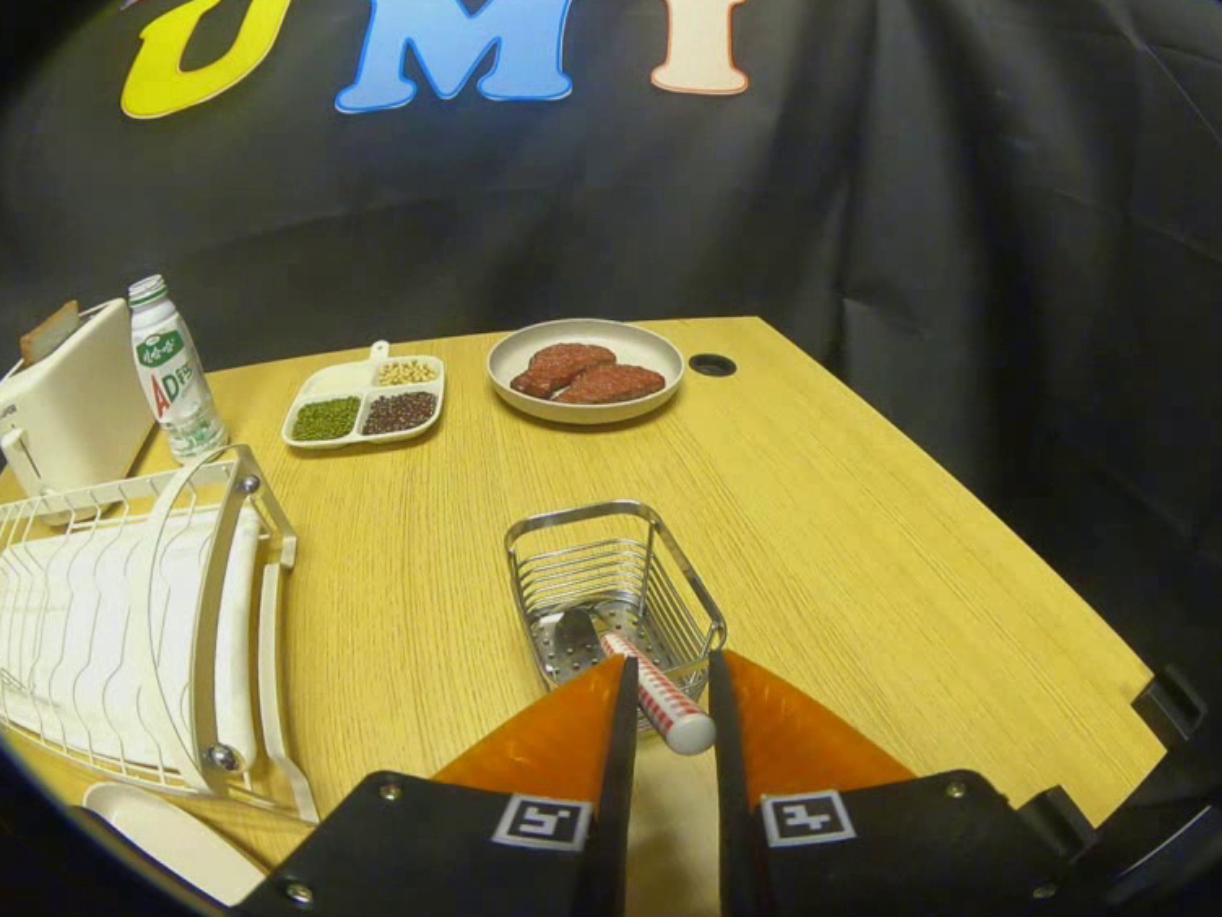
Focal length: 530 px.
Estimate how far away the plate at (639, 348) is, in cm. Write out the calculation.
True span ≈ 20.3 cm
Edges: (488, 371), (683, 371)
Span in the image = 683 − 488 = 195 px
Distance = focal length × true span / span in the image = 530 × 20.3 / 195 = 55.2 cm
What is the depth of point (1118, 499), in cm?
61.5
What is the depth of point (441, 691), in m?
0.241
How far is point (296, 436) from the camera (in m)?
0.391
